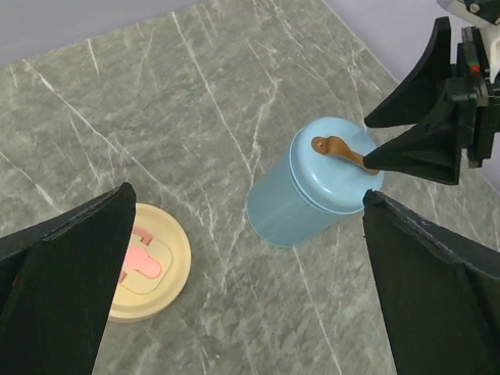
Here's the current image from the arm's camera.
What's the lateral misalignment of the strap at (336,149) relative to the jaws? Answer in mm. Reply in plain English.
Looks like 78 millimeters right.
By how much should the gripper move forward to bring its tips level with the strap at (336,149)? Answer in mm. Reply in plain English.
Roughly 181 millimeters.
